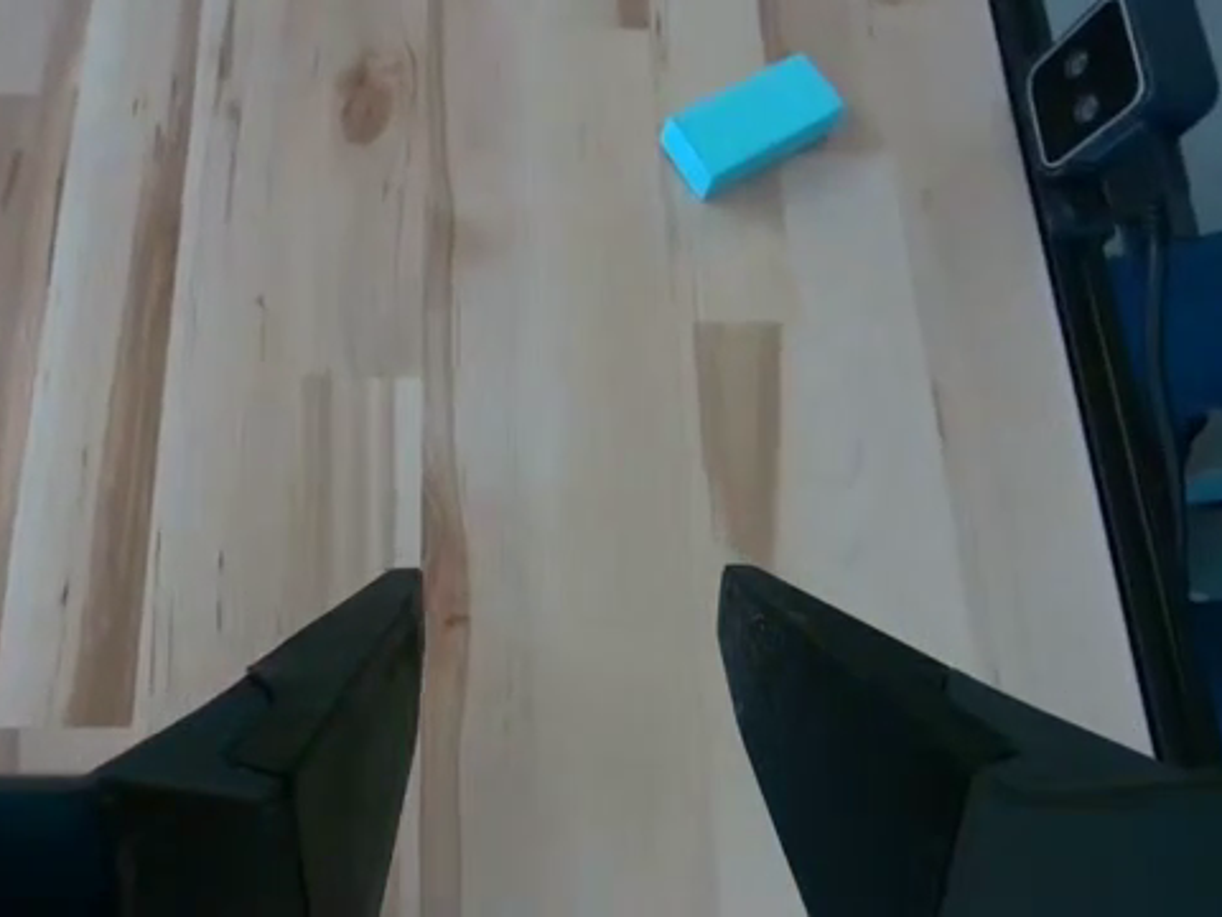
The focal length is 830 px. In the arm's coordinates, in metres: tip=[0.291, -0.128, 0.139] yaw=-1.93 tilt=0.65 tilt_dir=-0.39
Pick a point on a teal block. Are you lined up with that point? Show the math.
Teal block: pixel (770, 115)
Going straight down, the gripper lands at: (532, 677)
Offset right in the image ≈ 0.088 m
Offset up in the image ≈ 0.196 m
Image right, in the arm's axes = (cos(yaw), sin(yaw)) = (cos(-1.93), sin(-1.93)) = (-0.352, -0.936)
Image up, in the arm's axes = (-sin(yaw), cos(yaw)) = (0.936, -0.352)
Move = offset right × image right + offset up × image up = 0.088 × (-0.352, -0.936) + 0.196 × (0.936, -0.352) = (0.152, -0.151) m
Goal = tip + move = (0.291, -0.128) + (0.152, -0.151) = (0.443, -0.279) m
Length of the move = √(0.152² + (-0.151)²) = 0.214 m
Lined up (within 0.02 m)? 0.214 ≥ 0.02, so no
